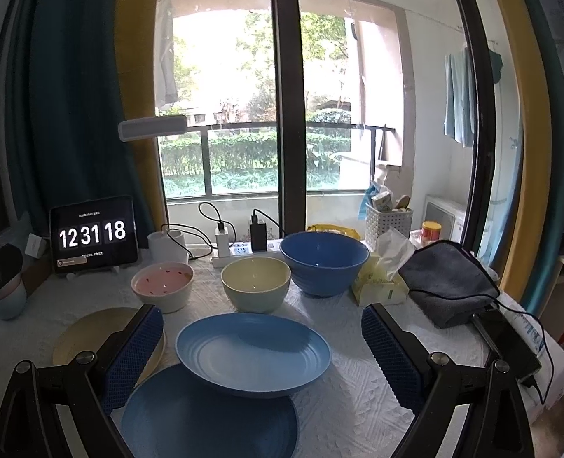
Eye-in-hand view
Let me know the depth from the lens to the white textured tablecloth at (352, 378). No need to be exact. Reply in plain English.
The image puts the white textured tablecloth at (352, 378) at a depth of 0.28 metres.
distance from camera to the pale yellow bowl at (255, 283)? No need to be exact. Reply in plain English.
The pale yellow bowl at (255, 283) sits 0.47 metres from the camera.
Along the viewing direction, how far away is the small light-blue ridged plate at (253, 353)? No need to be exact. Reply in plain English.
The small light-blue ridged plate at (253, 353) sits 0.31 metres from the camera.
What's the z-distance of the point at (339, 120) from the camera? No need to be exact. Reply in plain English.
Seen from the camera, the point at (339, 120) lies at a depth of 2.09 metres.
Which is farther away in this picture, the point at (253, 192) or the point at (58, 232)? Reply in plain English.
In this photo, of the point at (253, 192) and the point at (58, 232), the more distant one is the point at (253, 192).
